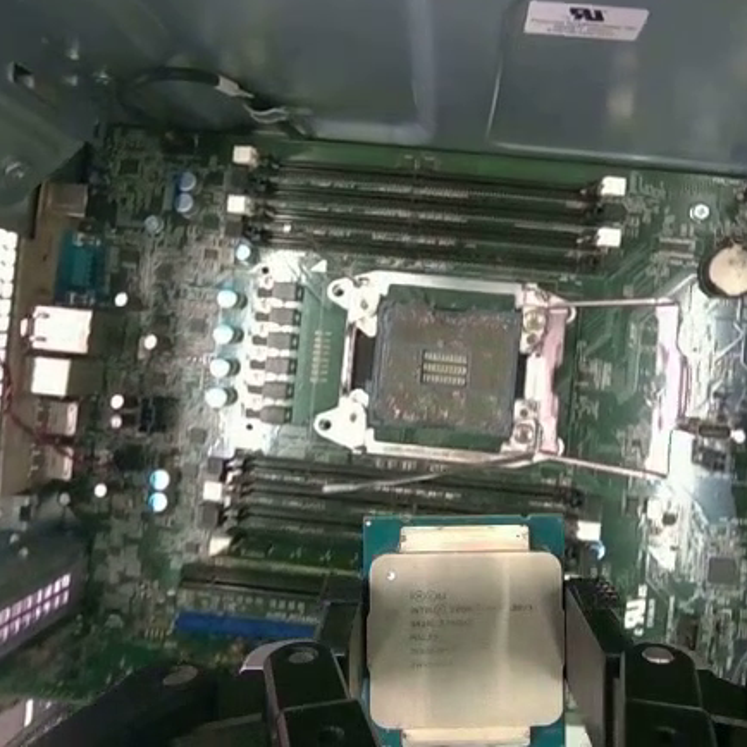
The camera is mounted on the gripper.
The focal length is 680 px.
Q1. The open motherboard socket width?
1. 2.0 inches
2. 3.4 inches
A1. 2

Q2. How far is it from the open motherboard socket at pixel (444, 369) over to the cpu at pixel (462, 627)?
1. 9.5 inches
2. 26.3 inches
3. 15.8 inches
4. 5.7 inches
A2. 4

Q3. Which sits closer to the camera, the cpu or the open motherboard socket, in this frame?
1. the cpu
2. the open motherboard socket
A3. 1

